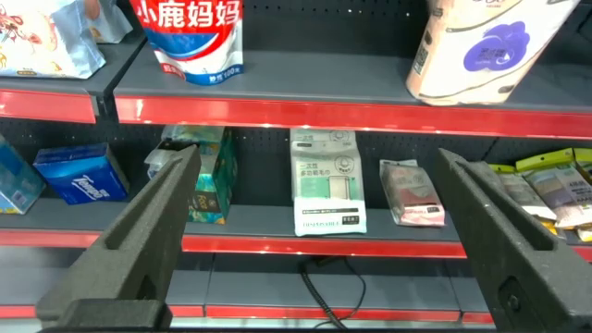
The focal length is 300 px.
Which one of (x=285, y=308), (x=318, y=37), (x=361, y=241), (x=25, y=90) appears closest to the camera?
(x=25, y=90)

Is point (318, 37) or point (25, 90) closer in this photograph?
point (25, 90)

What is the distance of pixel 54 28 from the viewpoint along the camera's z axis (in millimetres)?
373

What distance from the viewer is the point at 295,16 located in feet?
2.009

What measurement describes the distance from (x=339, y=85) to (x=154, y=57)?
0.299 meters

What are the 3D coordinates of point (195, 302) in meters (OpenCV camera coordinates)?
(-0.310, 0.401, 0.914)

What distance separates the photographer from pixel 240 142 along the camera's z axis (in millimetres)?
836

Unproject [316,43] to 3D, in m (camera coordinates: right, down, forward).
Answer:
(0.033, -0.226, 0.543)

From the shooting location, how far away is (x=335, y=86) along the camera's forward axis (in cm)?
45.1

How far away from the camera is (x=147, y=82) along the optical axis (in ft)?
1.427

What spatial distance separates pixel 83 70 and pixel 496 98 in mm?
586

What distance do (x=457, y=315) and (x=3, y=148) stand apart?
1.321 m

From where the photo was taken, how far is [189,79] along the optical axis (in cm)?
43.8

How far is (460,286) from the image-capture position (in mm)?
1026

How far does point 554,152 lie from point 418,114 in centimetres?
67.4

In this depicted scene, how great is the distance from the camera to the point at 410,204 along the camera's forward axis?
748mm

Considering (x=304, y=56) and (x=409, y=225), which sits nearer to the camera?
(x=304, y=56)

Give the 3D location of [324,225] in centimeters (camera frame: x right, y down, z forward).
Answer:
(6.0, 12.5, 69.6)

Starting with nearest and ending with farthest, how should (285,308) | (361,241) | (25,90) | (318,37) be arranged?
(25,90) → (318,37) → (361,241) → (285,308)

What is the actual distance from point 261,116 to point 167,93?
0.133 meters

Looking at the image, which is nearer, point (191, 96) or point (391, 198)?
point (191, 96)

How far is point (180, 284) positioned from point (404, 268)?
742 millimetres

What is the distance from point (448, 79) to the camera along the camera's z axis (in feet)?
1.320
